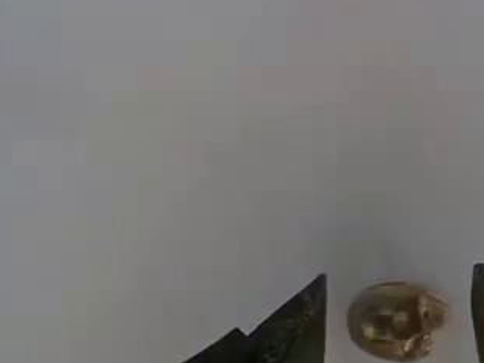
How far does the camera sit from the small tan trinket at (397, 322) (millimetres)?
Approx. 116 millimetres
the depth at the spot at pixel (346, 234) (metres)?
Approx. 0.125 metres
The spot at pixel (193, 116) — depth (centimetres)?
Approx. 13.2 centimetres
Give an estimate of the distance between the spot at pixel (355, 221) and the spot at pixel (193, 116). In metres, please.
Approx. 0.049 metres
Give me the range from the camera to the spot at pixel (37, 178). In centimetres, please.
Approx. 14.0 centimetres
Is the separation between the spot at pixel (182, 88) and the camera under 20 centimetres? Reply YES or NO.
YES
